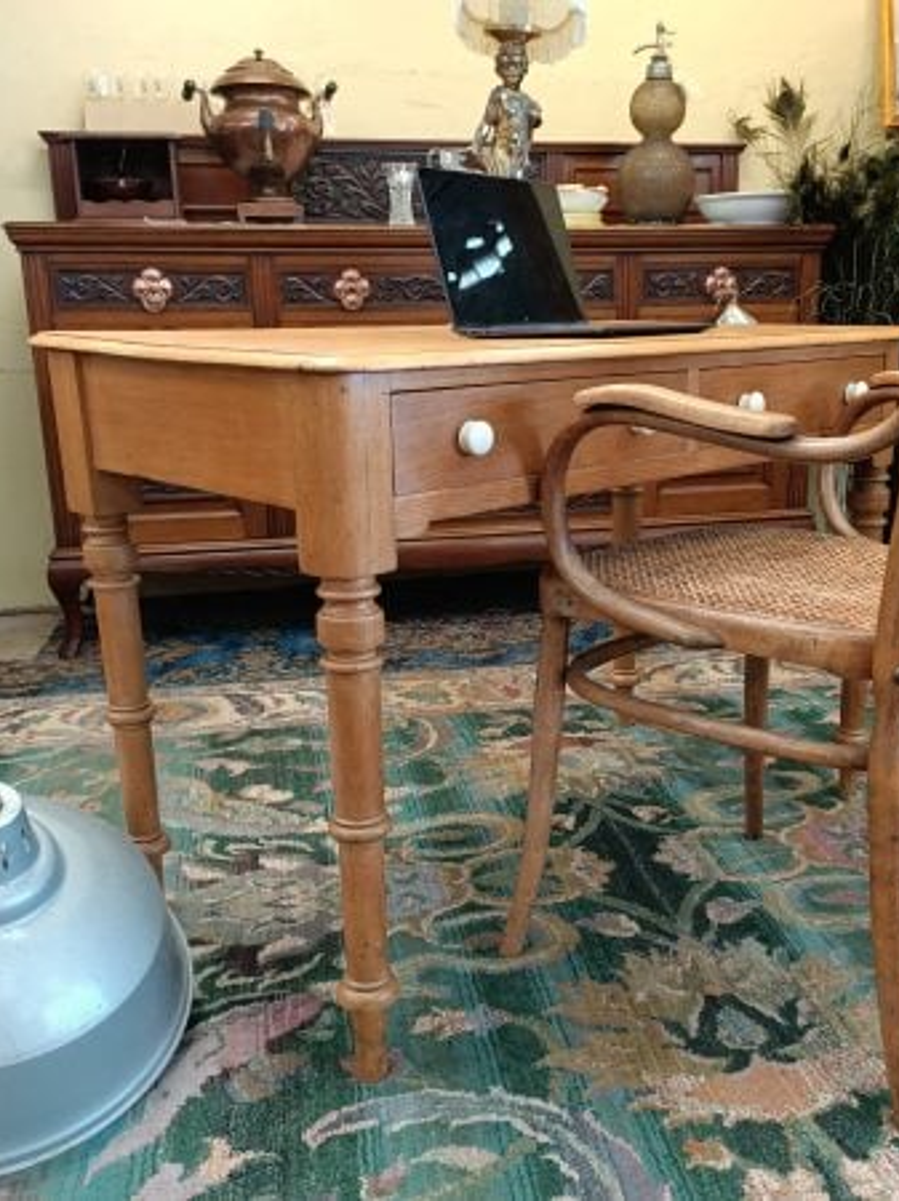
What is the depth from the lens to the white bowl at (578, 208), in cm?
288.7
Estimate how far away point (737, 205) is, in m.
2.96
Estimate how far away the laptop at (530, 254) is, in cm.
150.3
